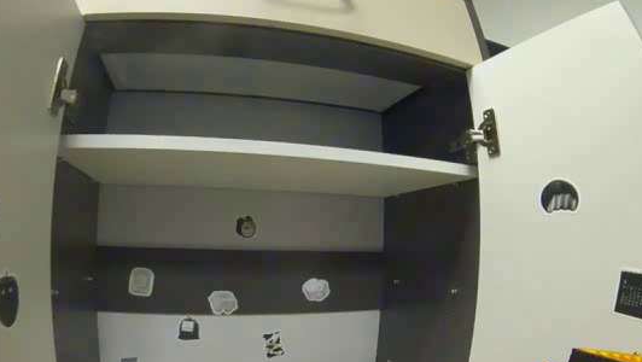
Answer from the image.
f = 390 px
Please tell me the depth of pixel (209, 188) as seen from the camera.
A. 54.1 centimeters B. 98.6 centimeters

A

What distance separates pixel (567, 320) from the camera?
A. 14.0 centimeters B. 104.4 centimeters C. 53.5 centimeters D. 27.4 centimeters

D

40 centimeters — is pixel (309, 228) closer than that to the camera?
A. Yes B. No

B

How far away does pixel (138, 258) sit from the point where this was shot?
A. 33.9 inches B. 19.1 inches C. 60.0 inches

B

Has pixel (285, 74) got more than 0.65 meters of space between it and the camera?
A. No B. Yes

A

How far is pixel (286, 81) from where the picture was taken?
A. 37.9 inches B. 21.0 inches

B

